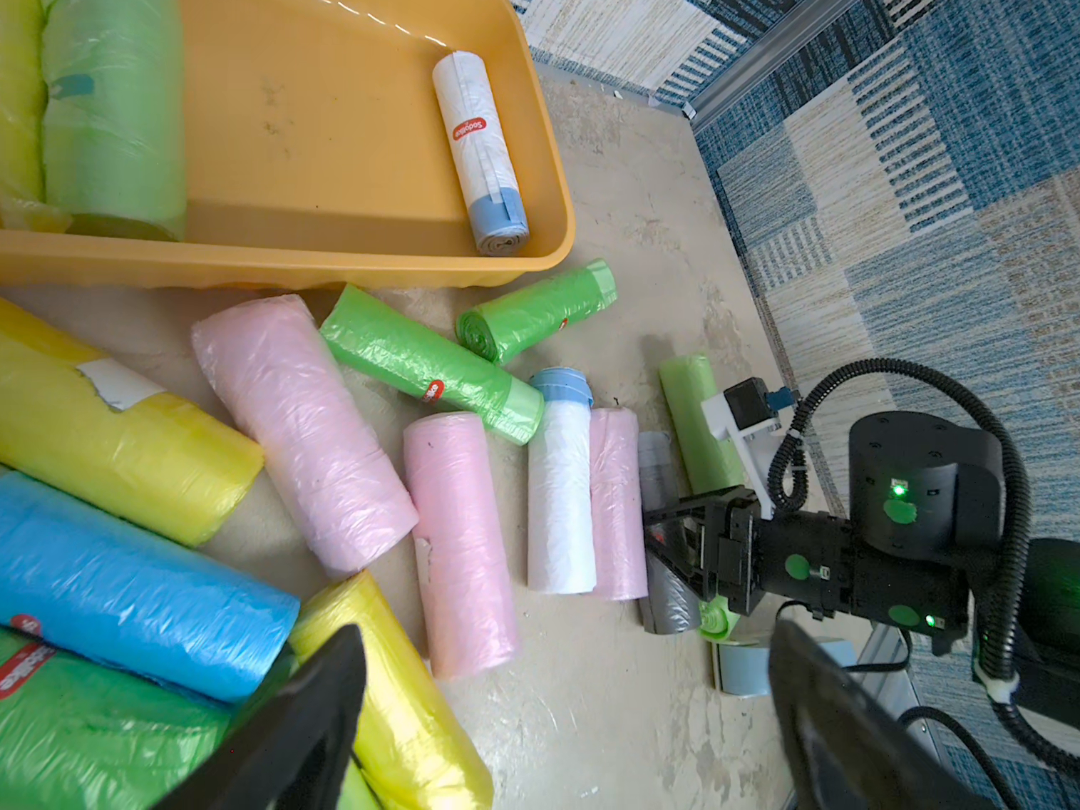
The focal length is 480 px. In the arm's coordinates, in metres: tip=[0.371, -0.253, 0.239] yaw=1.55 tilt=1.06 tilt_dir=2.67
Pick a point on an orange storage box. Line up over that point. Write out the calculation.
Orange storage box: at (324, 187)
Spot straight below the gripper: (319, 618)
Gap right in the image ≈ -0.047 m
Gap up in the image ≈ 0.236 m
Image right, in the arm's axes = (cos(yaw), sin(yaw)) = (cos(1.55), sin(1.55)) = (0.021, 1.000)
Image up, in the arm's axes = (-sin(yaw), cos(yaw)) = (-1.000, 0.021)
Move = gap right × image right + gap up × image up = -0.047 × (0.021, 1.000) + 0.236 × (-1.000, 0.021) = (-0.237, -0.042) m
New position = tip + move = (0.371, -0.253) + (-0.237, -0.042) = (0.134, -0.295) m
Length of the move = √((-0.237)² + (-0.042)²) = 0.241 m
Already lined up (within 0.02 m)? 0.241 ≥ 0.02, so no
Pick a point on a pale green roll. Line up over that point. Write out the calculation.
Pale green roll: at (110, 36)
Spot straight below the gripper: (319, 618)
Gap right in the image ≈ -0.147 m
Gap up in the image ≈ 0.226 m
Image right, in the arm's axes = (cos(yaw), sin(yaw)) = (cos(1.55), sin(1.55)) = (0.021, 1.000)
Image up, in the arm's axes = (-sin(yaw), cos(yaw)) = (-1.000, 0.021)
Move = gap right × image right + gap up × image up = -0.147 × (0.021, 1.000) + 0.226 × (-1.000, 0.021) = (-0.229, -0.142) m
New position = tip + move = (0.371, -0.253) + (-0.229, -0.142) = (0.142, -0.395) m
Length of the move = √((-0.229)² + (-0.142)²) = 0.269 m
Already lined up (within 0.02 m)? 0.269 ≥ 0.02, so no
